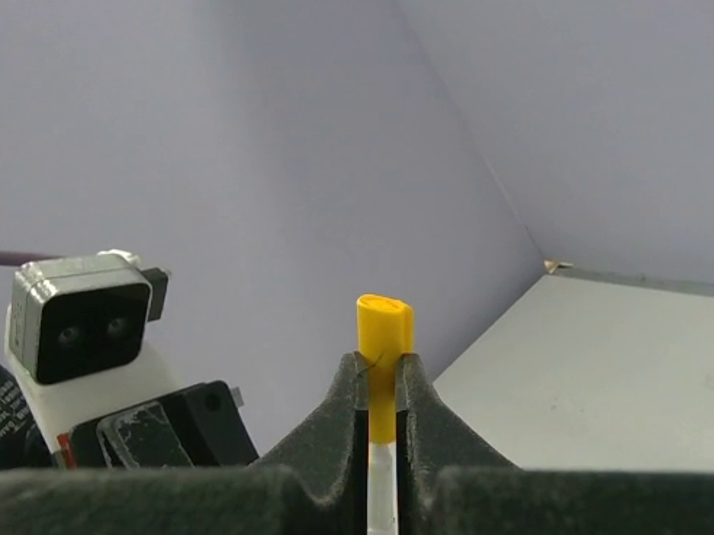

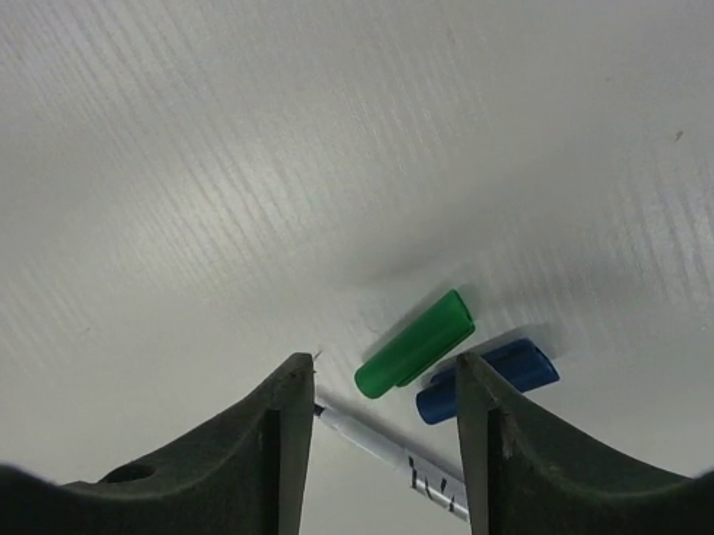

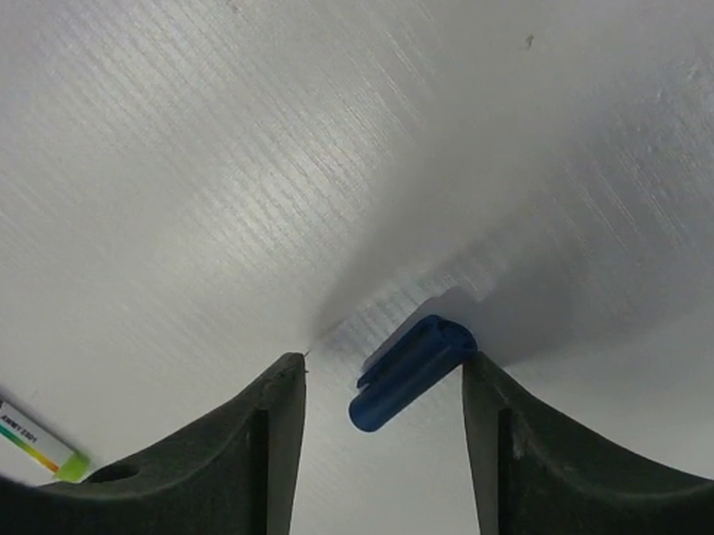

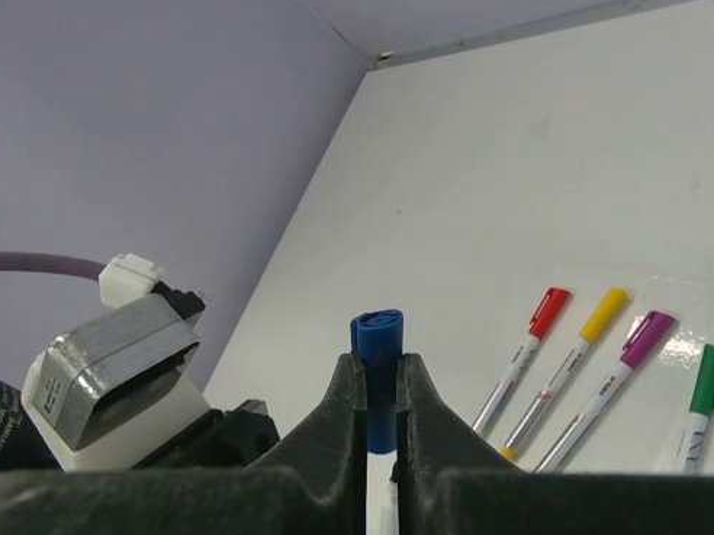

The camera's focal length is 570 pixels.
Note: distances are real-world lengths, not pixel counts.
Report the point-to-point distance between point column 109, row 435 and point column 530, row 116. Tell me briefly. approx 0.473 m
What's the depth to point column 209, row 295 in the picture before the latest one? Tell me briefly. Maybe 0.155 m.
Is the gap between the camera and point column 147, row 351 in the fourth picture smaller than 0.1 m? No.
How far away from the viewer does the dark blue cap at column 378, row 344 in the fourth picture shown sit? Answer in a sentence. The dark blue cap at column 378, row 344 in the fourth picture shown sits about 0.136 m away.
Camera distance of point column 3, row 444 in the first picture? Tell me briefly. Depth: 0.247 m.
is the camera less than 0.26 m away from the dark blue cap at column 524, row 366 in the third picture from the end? Yes.
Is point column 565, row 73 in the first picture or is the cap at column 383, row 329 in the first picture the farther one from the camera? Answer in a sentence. The more distant is point column 565, row 73 in the first picture.
